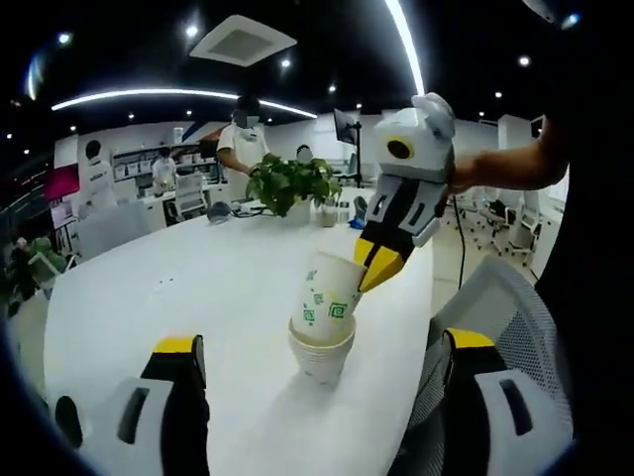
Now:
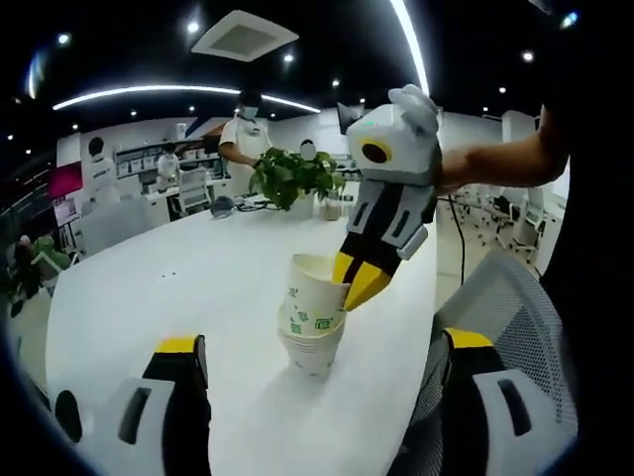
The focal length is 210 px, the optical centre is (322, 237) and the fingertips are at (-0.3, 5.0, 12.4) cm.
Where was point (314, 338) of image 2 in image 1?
[326, 348]
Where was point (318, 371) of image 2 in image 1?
[328, 379]
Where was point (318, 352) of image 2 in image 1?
[329, 361]
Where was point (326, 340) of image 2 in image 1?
[337, 350]
